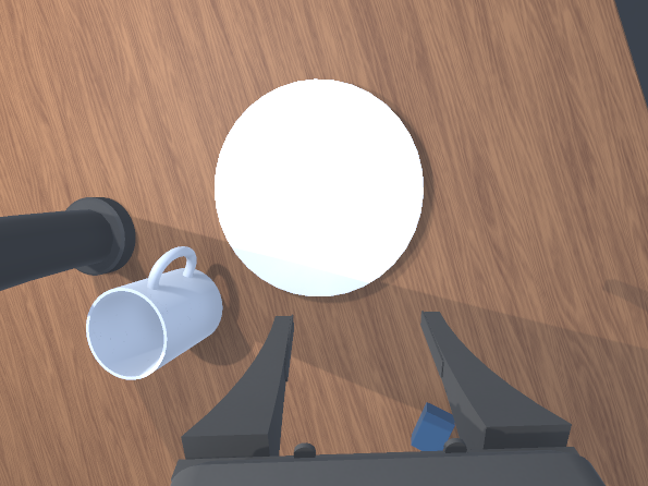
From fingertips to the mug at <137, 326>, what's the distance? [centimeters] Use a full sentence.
From the end effector fingertips to the mug at <137, 326> it is 35.4 cm.
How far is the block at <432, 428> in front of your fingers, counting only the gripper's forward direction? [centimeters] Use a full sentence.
The approach depth from the fingertips to the block at <432, 428> is about 15.4 cm.
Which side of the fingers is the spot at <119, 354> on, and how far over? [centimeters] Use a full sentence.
The lateral move that lines the hand up with the spot at <119, 354> is 21.3 cm left.
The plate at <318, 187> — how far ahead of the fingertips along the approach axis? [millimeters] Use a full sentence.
Along the tool axis, the plate at <318, 187> sits beyond the tool tip by 260 mm.
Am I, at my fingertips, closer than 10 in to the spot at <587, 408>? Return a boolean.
false
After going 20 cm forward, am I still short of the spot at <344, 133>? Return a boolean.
true
